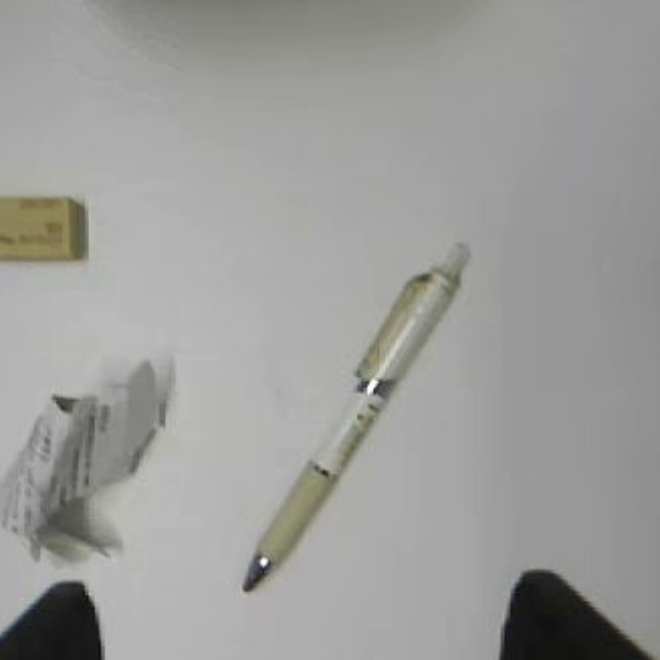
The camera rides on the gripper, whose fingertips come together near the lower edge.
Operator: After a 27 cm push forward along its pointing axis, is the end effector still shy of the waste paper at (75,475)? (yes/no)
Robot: No
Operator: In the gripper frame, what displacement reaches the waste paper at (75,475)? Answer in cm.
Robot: The fingertips will meet the waste paper at (75,475) after a gripper-frame move of 8 cm left, 8 cm down and 21 cm forward.
